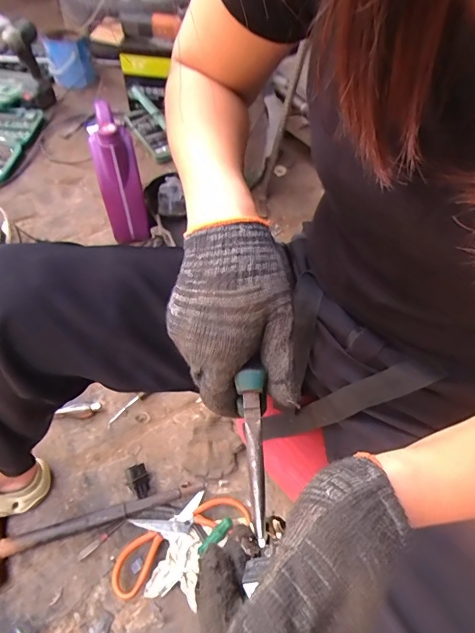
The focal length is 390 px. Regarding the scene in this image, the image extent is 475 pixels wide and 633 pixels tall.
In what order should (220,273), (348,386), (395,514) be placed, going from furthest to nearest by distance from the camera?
(348,386) > (220,273) > (395,514)

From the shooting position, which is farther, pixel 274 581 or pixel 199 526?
pixel 199 526

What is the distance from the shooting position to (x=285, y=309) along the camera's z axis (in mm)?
260

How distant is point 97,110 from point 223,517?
0.844 m

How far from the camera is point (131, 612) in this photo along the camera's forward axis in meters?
0.585

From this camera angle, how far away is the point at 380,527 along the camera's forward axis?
0.604 feet

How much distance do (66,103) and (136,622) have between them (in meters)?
1.459

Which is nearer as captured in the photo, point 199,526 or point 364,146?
point 364,146

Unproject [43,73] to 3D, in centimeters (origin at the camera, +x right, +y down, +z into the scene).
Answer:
(-65.7, -82.6, 132.9)

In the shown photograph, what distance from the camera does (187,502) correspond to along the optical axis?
666mm

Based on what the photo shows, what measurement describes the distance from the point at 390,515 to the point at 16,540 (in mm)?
634

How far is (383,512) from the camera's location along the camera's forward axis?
0.623ft

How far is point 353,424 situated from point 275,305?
259mm

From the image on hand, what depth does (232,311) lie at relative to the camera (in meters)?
0.245

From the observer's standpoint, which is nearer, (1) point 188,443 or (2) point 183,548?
(2) point 183,548

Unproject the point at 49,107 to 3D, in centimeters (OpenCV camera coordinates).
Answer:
(-63.0, -69.8, 131.0)

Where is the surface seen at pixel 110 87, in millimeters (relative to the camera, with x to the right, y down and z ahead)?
(-446, -803, 1371)

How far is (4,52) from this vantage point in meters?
1.221

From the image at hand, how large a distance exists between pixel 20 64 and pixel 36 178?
48.9 cm

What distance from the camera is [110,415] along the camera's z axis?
0.755m

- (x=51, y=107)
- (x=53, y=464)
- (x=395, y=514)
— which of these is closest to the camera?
(x=395, y=514)

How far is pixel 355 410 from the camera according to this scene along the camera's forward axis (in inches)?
16.69

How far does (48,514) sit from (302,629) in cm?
62.8
